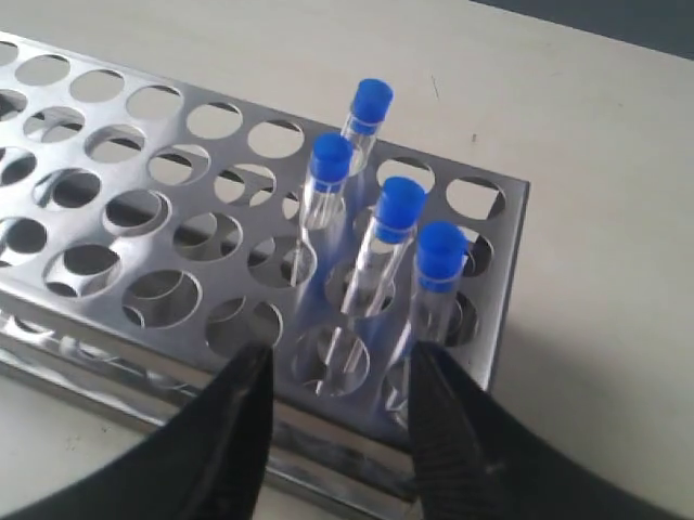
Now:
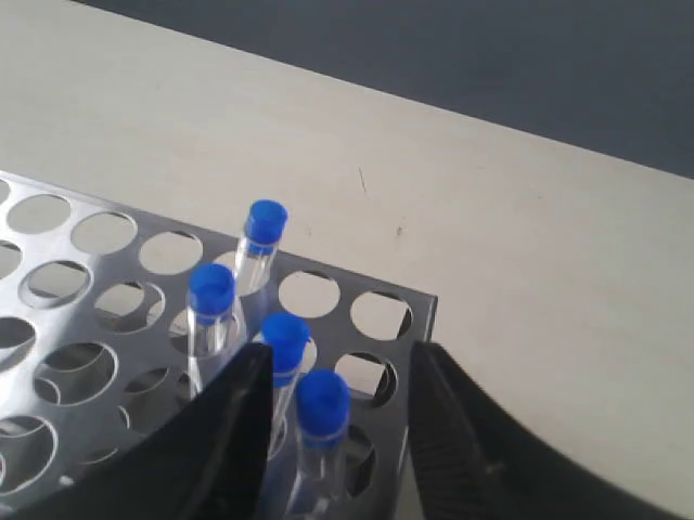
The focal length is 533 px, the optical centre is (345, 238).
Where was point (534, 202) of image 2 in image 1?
[614, 108]
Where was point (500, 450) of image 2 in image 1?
on the gripper
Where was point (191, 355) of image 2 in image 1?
[303, 226]
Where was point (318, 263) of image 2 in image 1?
[411, 151]
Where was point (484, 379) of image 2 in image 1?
[559, 276]
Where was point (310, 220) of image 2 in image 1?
[384, 126]
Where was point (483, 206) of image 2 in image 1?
[560, 112]
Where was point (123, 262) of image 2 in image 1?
[233, 147]
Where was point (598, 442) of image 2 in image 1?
[672, 336]
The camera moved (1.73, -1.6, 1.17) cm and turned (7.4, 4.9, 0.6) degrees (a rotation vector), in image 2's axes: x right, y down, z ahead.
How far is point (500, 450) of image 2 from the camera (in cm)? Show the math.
In image 1: it moves with the camera, so can't triangulate
Estimated depth: about 7.6 cm
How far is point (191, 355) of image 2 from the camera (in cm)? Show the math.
In image 1: (303, 226)
Lens distortion: small
Corrected for the turn = (303, 226) rotated by (-7.4, -4.9, -0.6) degrees = (257, 296)
Parallax in x = 257 - 191 = 66 px
Pixels from centre = 257 - 345 = -88 px
Depth = (focal length * move right - pixels from centre * move ahead) / parallax = (533 * 1.73 - (-88) * 1.17) / 66 = (922.09 - (-102.96)) / 66 = 1025.05 / 66 = 15.5 cm
